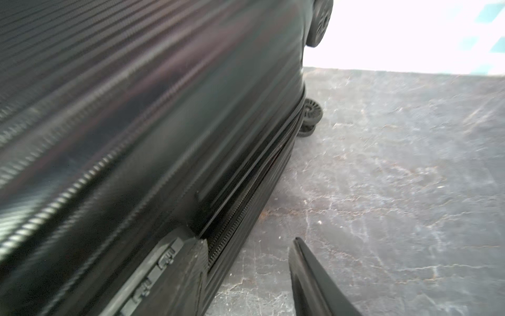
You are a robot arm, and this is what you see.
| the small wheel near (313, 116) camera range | 32.3 cm. |
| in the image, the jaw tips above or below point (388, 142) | Below. |
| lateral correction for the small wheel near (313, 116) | Right. |
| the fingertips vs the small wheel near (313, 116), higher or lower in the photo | Lower. |
